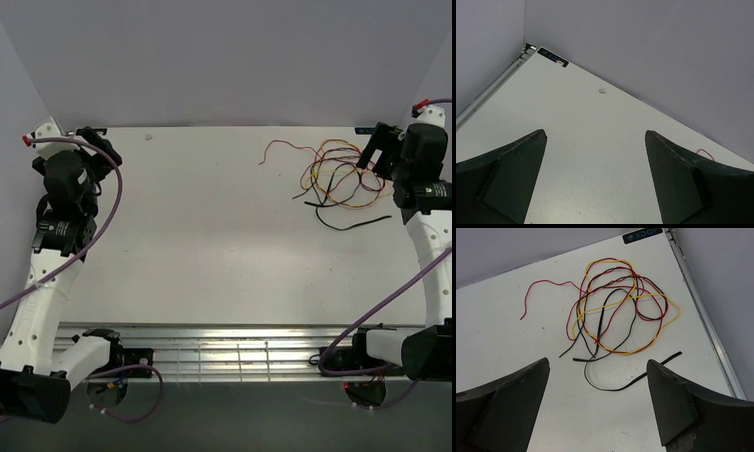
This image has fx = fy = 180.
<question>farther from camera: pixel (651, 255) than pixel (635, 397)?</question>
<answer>Yes.</answer>
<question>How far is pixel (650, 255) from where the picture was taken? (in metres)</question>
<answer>0.492</answer>
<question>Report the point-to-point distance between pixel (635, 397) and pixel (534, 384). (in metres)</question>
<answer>0.329</answer>
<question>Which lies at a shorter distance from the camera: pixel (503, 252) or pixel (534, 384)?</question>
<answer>pixel (534, 384)</answer>
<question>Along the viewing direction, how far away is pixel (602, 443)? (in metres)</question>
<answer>0.399</answer>
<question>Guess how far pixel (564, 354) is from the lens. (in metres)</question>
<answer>0.466</answer>
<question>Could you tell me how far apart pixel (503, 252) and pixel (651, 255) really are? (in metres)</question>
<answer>0.413</answer>
